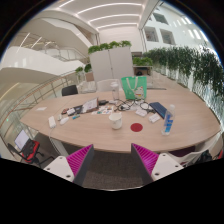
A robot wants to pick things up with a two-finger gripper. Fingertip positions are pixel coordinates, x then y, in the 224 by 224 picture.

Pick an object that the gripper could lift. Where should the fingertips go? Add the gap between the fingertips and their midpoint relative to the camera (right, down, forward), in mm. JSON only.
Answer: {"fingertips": [[166, 107], [176, 114]], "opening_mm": 82, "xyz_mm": [346, -4, 428]}

